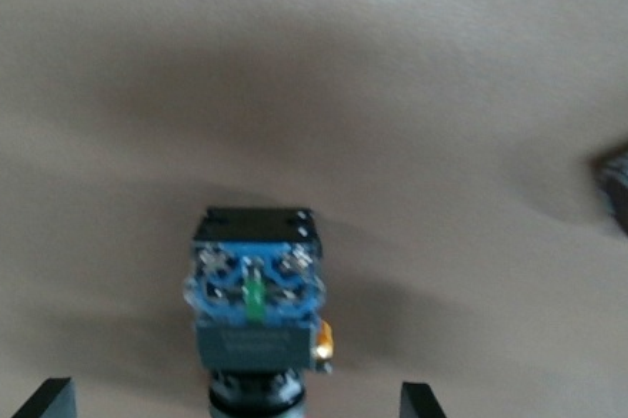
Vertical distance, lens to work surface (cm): 15.7
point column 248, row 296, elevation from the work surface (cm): 2.9
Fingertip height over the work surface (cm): 2.0
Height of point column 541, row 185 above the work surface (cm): 0.0
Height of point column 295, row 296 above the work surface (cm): 2.8
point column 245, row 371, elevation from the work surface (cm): 2.6
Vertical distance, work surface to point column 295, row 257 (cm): 2.7
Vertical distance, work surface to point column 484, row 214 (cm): 0.0
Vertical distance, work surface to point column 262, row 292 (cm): 2.9
